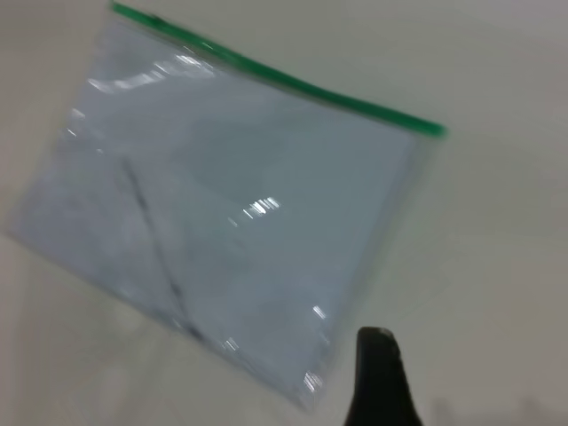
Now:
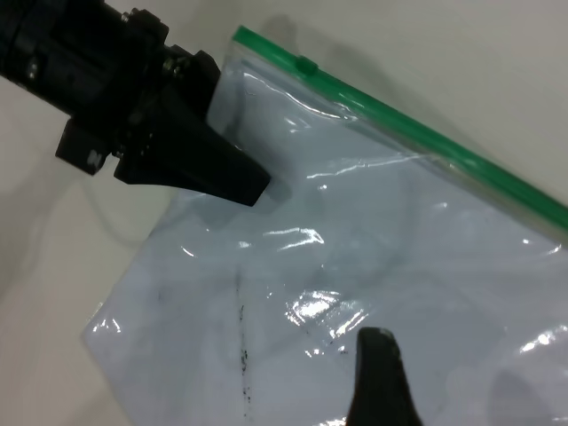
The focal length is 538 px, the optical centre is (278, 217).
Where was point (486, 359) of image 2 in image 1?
[278, 159]
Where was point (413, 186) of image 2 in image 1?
[228, 86]
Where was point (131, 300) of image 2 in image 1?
[46, 196]
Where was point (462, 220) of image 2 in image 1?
[257, 98]
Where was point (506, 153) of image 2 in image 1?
[273, 62]
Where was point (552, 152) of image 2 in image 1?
[294, 57]
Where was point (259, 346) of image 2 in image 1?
[150, 195]
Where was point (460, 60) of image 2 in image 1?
[242, 18]
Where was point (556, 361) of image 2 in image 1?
[309, 150]
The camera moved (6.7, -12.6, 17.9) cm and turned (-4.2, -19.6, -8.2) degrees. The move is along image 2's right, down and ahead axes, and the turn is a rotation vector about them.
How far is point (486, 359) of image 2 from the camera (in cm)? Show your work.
In image 1: (278, 159)
Lens distortion: small
Without the rotation = (278, 159) rotated by (4.2, 19.6, 8.2) degrees = (482, 128)
Disparity in y = 128 - 359 = -231 px
Pixels from centre = 128 - 217 = -89 px
Depth = (focal length * move down - pixels from centre * move ahead) / disparity = (538 * (-12.6) - (-89) * 17.9) / (-231) = (-6778.8 - (-1593.1)) / (-231) = -5185.7 / (-231) = 22.4 cm
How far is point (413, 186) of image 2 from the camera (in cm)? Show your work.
In image 1: (228, 86)
Lens distortion: small
Without the rotation = (228, 86) rotated by (4.2, 19.6, 8.2) degrees = (439, 45)
Disparity in y = 45 - 186 = -141 px
Pixels from centre = 45 - 217 = -172 px
Depth = (focal length * move down - pixels from centre * move ahead) / disparity = (538 * (-12.6) - (-172) * 17.9) / (-141) = (-6778.8 - (-3078.8)) / (-141) = -3700 / (-141) = 26.2 cm
